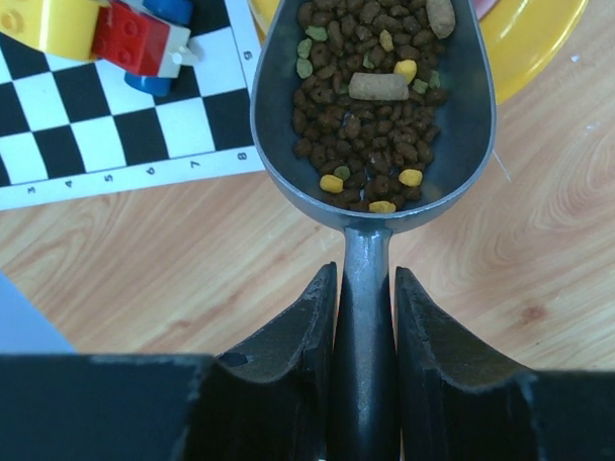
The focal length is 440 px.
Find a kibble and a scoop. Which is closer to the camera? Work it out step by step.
Kibble: at (374, 20), depth ~ 17.0 cm
Scoop: at (362, 436), depth ~ 10.3 cm
Compare the depths: 10.3 < 17.0
Closer: scoop
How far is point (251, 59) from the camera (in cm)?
27.5
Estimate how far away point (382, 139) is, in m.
0.17
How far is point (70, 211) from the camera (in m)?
0.34
